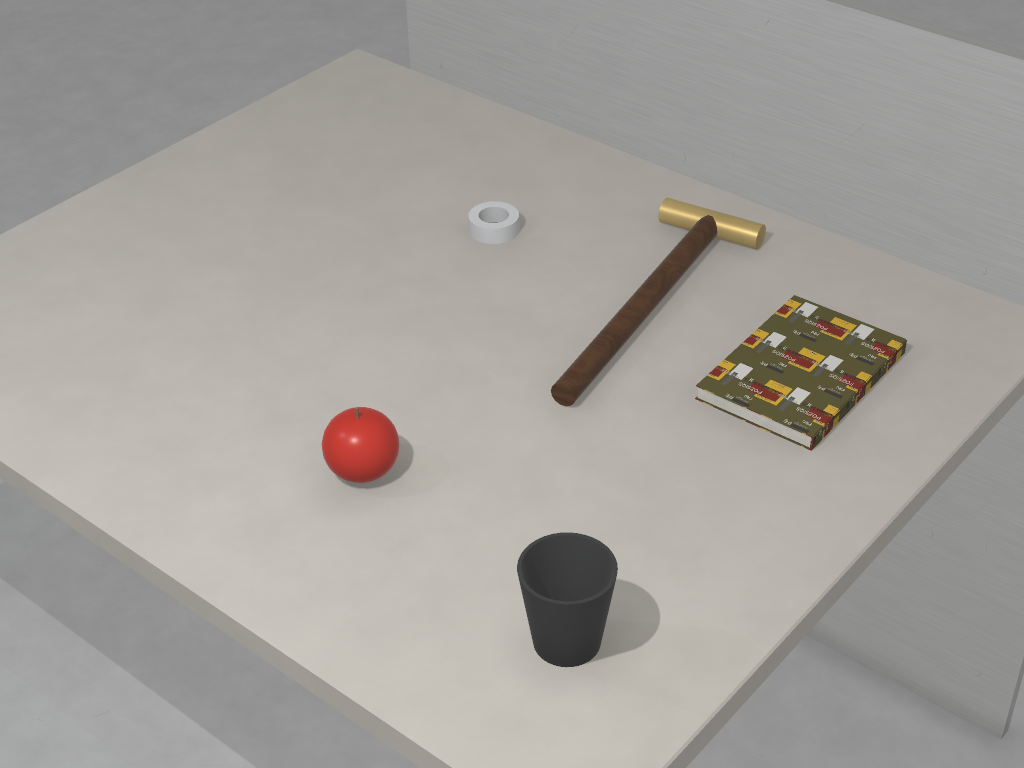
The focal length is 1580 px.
Give the range difference of the hammer @ (656, 287) relative to the cup @ (567, 579). (Unit: feet) 1.1 feet
ok so the book @ (801, 371) and point (23, 509), which one is further away from the camera in this shot Point (23, 509)
Is the distance from the camera to point (474, 384) greater than the distance to point (605, 200)? No
how far the hammer @ (656, 287) from the cup @ (567, 579)
(Unit: feet) 1.4 feet
From this vantage point, how far off is point (643, 384) (feet)? 4.8 feet
So how far away from us is point (599, 344) in this picture (feet)? 4.8 feet
please estimate depth for point (206, 530)
(Unit: feet) 4.3 feet
